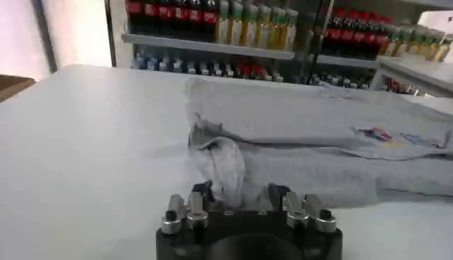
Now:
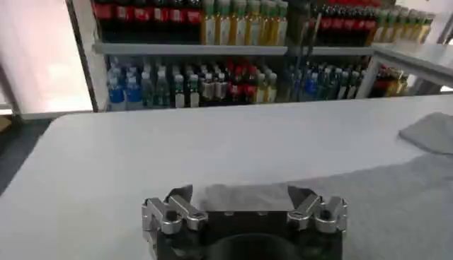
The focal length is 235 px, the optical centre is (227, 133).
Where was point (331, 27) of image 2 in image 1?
[340, 38]
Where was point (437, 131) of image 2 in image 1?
[371, 112]
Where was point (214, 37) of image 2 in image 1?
[227, 37]
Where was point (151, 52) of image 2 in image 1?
[170, 45]
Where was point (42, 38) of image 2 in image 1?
[86, 30]
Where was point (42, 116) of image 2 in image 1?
hidden
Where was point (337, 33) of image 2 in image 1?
[347, 45]
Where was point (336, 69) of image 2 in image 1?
[345, 80]
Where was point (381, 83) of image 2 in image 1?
hidden
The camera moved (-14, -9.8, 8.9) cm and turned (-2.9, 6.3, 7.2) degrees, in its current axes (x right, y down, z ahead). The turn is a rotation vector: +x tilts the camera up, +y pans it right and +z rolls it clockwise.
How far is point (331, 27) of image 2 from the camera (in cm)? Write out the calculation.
Match in image 1: (340, 38)
Lens distortion: small
Corrected for the turn = (340, 38) rotated by (2.9, -6.3, -7.2) degrees = (299, 17)
Shift in x = 299 - 331 = -32 px
Pixels from centre = 299 - 227 = 72 px
Depth = (focal length * move right - pixels from centre * move ahead) / shift = (235 * (-14) - 72 * 8.9) / (-32) = (-3290 - 640.8) / (-32) = -3930.8 / (-32) = 122.8 cm
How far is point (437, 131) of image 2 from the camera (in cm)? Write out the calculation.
Match in image 1: (371, 112)
Lens distortion: small
Corrected for the turn = (371, 112) rotated by (2.9, -6.3, -7.2) degrees = (334, 86)
Shift in x = 334 - 437 = -103 px
Pixels from centre = 334 - 227 = 107 px
Depth = (focal length * move right - pixels from centre * move ahead) / shift = (235 * (-14) - 107 * 8.9) / (-103) = (-3290 - 952.3) / (-103) = -4242.3 / (-103) = 41.2 cm
